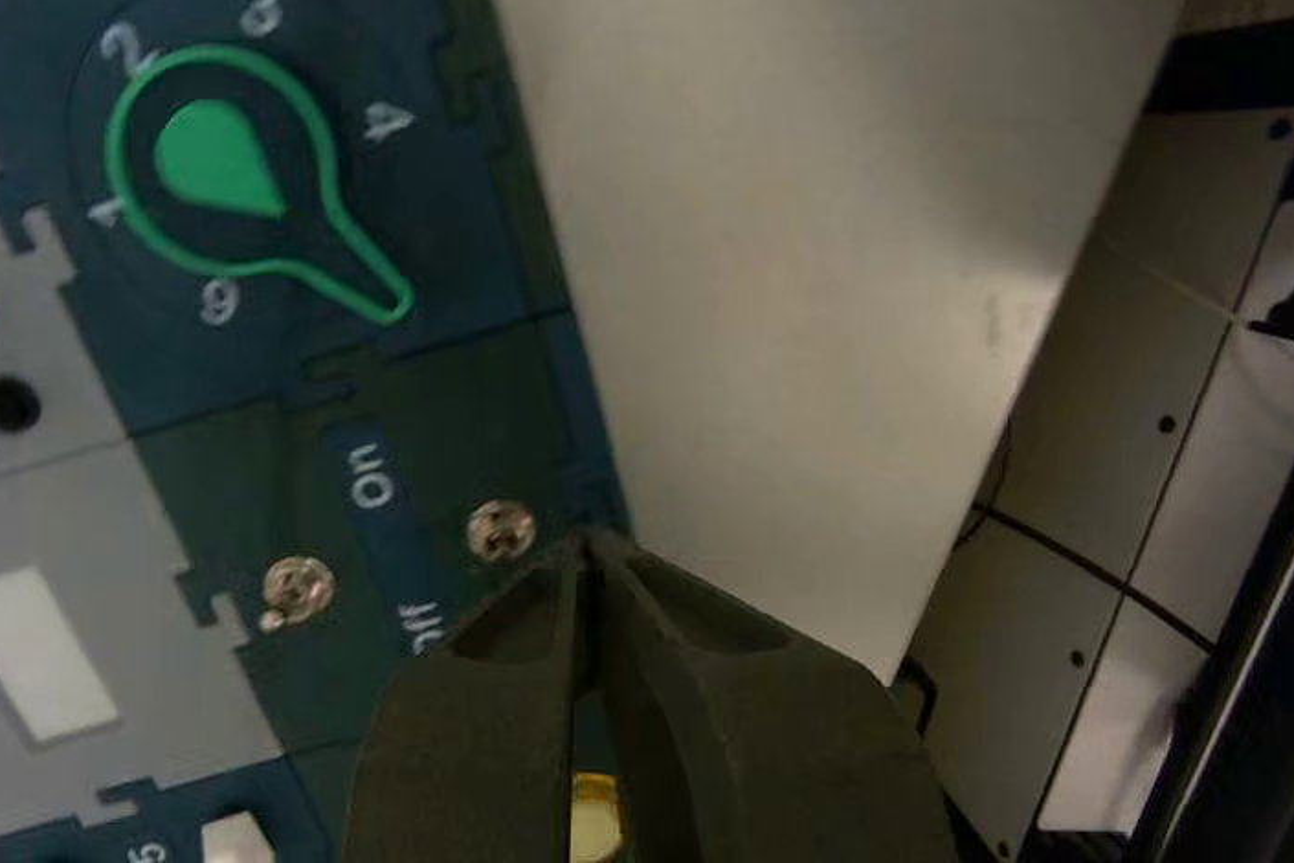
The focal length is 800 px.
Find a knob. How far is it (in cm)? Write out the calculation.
Pixel: (223, 166)
Endpoints: (153, 250), (338, 161)
Size in pixels = sqrt((338 - 153)^2 + (250 - 161)^2) = 205 px
Real size: about 4.0 cm
Depth = focal length * real size / size in pixels = 800 * 4.0 / 205 = 15.6 cm
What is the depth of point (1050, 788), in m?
0.433
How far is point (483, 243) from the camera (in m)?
0.180
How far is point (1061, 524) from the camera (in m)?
0.432
